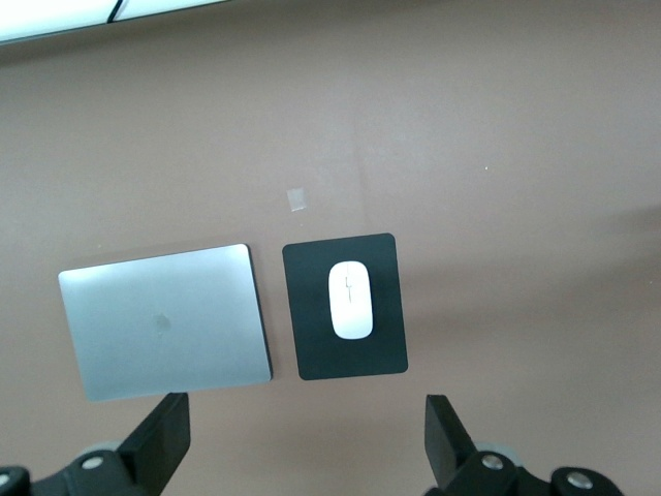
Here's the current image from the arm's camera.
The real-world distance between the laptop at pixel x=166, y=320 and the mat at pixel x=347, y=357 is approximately twenty-eight centimetres.
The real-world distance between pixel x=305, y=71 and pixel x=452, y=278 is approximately thirty-five centimetres.
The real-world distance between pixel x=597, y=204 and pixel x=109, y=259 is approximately seventy-one centimetres.
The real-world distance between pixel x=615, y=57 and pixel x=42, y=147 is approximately eighty-one centimetres.
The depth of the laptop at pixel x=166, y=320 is sixty centimetres.
